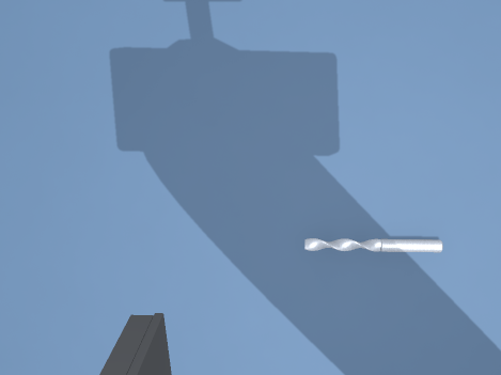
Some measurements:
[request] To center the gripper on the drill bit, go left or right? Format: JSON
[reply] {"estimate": "right"}
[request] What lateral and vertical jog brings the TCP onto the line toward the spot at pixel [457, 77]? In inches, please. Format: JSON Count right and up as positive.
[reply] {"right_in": 4.2, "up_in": 0.1}
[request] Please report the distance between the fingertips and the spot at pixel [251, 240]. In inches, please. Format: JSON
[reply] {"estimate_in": 10.3}
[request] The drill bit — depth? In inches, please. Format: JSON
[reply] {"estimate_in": 13.5}
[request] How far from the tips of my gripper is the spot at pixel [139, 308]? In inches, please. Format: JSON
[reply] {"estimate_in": 11.7}
